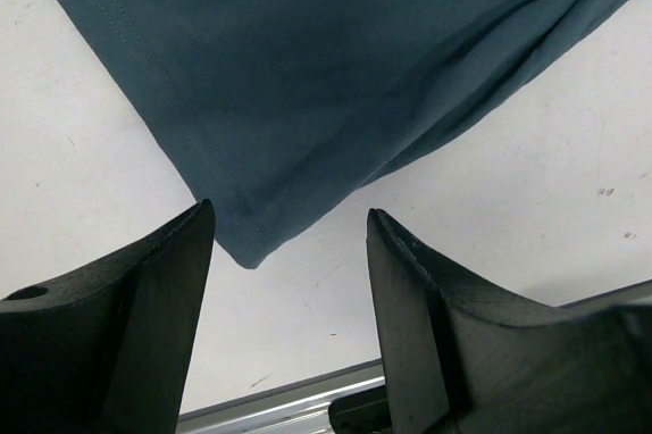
Distance between end-effector fingertips and the t-shirt @ (302, 39)? (Unit: metres)
Answer: 0.083
